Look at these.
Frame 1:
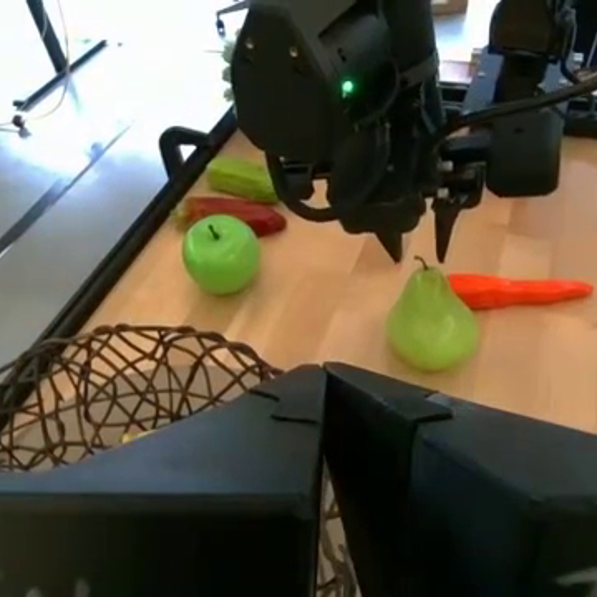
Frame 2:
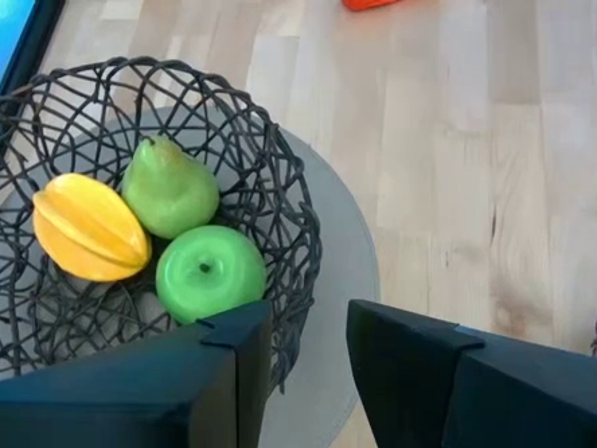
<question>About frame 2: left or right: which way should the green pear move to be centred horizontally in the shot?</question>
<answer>right</answer>
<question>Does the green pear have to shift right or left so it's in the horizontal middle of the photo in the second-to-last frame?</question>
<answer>left</answer>
